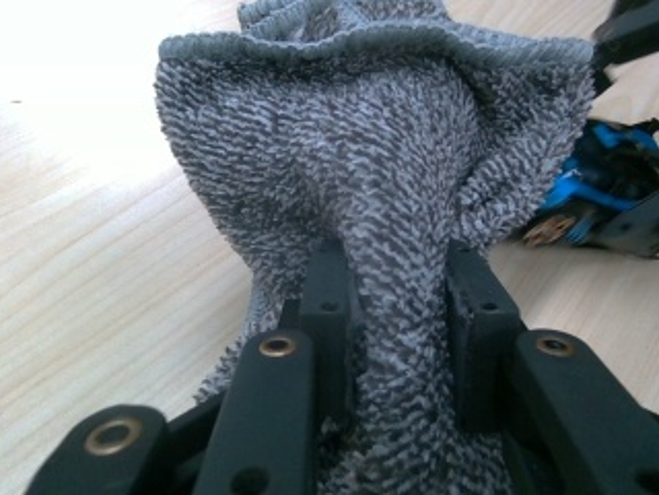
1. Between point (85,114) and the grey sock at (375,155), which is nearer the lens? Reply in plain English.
The grey sock at (375,155), it seems.
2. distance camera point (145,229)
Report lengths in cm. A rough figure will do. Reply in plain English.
Maybe 20 cm.
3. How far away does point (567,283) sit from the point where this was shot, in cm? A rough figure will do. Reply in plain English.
20 cm.
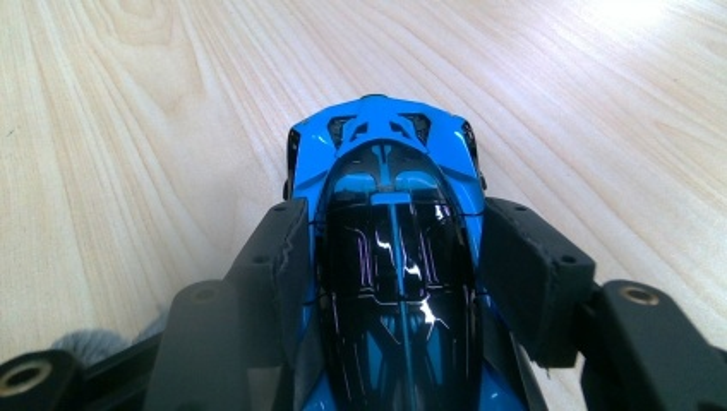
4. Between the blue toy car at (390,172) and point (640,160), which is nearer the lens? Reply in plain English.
The blue toy car at (390,172), it seems.
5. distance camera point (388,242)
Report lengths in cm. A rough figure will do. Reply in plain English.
Maybe 8 cm.
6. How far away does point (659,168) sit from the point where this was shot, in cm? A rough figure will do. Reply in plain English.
15 cm.
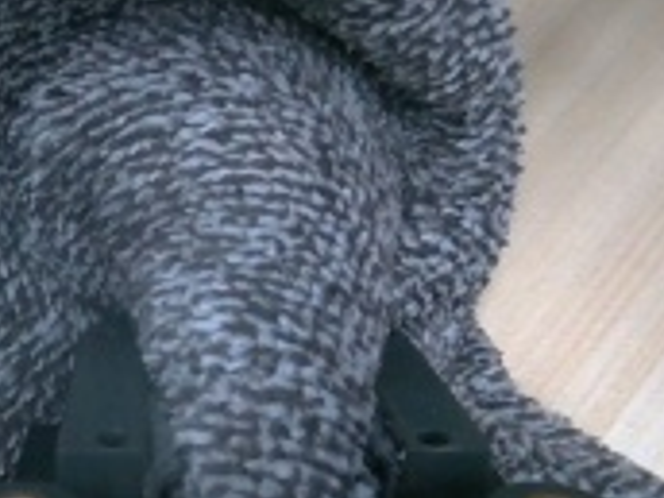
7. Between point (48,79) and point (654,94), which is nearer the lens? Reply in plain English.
Point (48,79), it seems.
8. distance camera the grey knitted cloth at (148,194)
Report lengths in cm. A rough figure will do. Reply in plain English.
Maybe 8 cm.
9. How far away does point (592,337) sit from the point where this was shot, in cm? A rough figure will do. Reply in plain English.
14 cm.
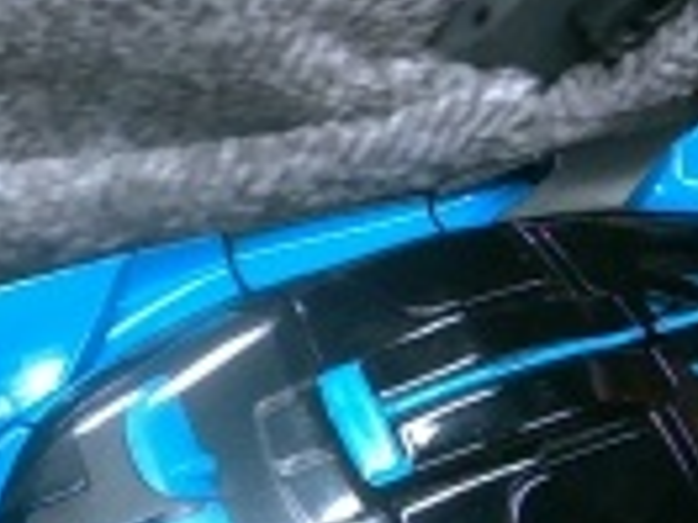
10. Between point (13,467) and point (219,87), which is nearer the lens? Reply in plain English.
Point (13,467), it seems.
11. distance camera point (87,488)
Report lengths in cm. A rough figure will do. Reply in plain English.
Maybe 10 cm.
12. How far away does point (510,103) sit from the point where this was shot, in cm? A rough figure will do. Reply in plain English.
13 cm.
